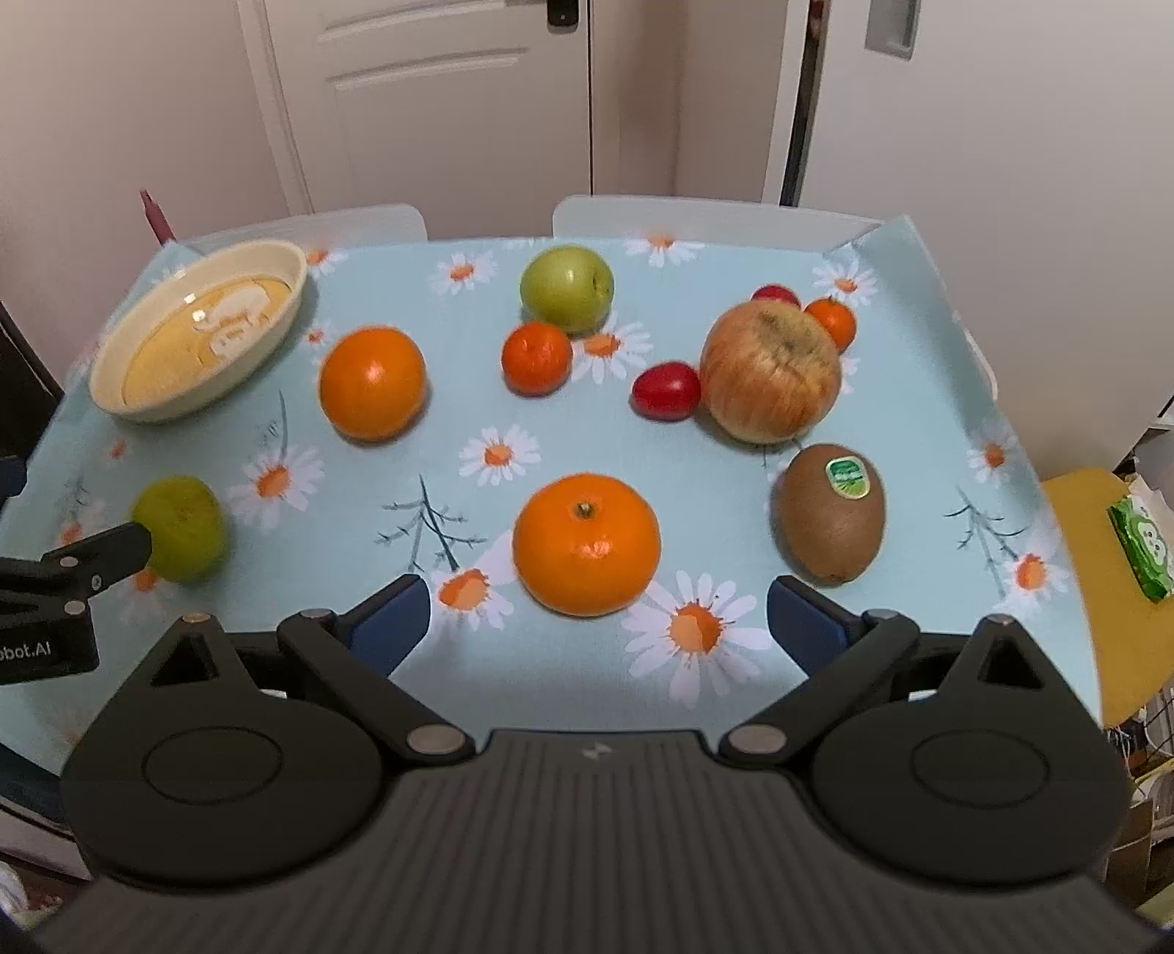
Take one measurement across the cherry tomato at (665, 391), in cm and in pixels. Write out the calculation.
True size ≈ 3.0 cm
Edges: (665, 362), (665, 420)
Apparent size = 420 - 362 = 58 px
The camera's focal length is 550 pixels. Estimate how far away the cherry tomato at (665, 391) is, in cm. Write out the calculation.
Distance = focal length × true size / apparent size = 550 × 3.0 / 58 = 28.4 cm
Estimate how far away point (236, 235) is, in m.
0.391
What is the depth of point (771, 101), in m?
0.378
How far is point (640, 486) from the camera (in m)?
0.261
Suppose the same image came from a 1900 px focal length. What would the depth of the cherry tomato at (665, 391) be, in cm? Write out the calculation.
Distance = focal length × true size / apparent size = 1900 × 3.0 / 58 = 98.3 cm
